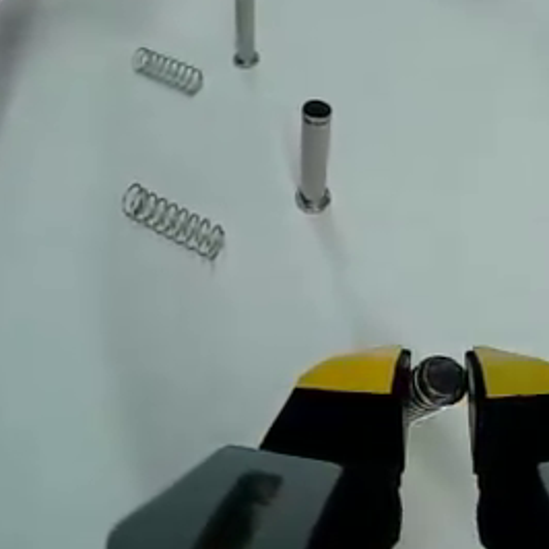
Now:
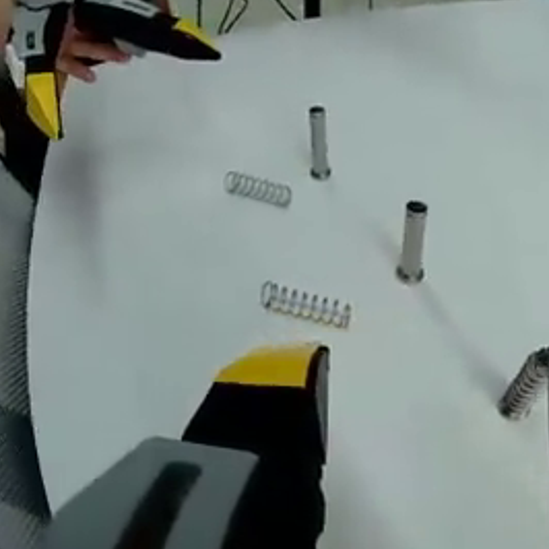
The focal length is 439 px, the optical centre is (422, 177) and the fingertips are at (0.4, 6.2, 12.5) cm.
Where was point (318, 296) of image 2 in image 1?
[188, 211]
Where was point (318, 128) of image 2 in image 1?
[245, 4]
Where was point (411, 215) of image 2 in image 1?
[310, 120]
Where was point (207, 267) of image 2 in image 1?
[85, 159]
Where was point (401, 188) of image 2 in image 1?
[323, 91]
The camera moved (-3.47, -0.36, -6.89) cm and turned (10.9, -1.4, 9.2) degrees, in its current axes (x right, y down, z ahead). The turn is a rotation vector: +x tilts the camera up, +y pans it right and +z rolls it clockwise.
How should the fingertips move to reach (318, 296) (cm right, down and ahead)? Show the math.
Match in image 1: (188, 211)
Lens distortion: too large to triangulate
Estimated depth: about 25.3 cm
Right of the camera: about -6.3 cm
Down from the camera: about 7.2 cm
Offset = (right, down, depth) - fingertips = (-6.3, 7.2, 25.3) - (0.4, 6.2, 12.5) = (-6.7, 1.0, 12.8) cm
Between the fingers? no
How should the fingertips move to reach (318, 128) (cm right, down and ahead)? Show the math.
Match in image 1: (245, 4)
Lens distortion: too large to triangulate
Estimated depth: about 32.7 cm
Right of the camera: about -7.9 cm
Down from the camera: about -3.7 cm
Offset = (right, down, depth) - fingertips = (-7.9, -3.7, 32.7) - (0.4, 6.2, 12.5) = (-8.3, -9.9, 20.2) cm
Between the fingers? no
